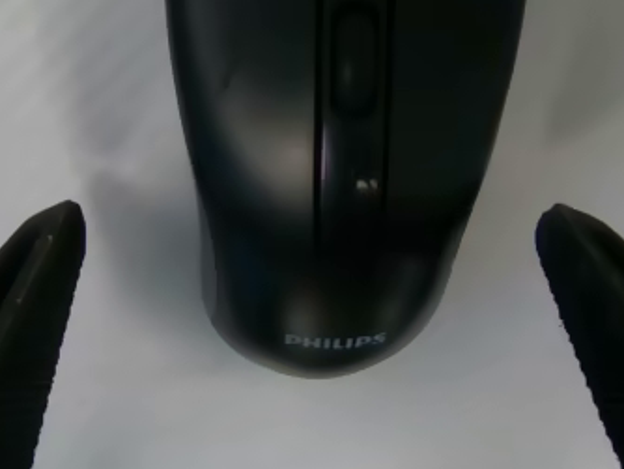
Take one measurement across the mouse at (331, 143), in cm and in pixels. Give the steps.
True size ≈ 5.4 cm
Endpoints: (185, 143), (494, 143)
Size in pixels = 494 − 185 = 309 px
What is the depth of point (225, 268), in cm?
11.4
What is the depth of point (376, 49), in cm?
9.2
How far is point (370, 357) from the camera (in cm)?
12.1
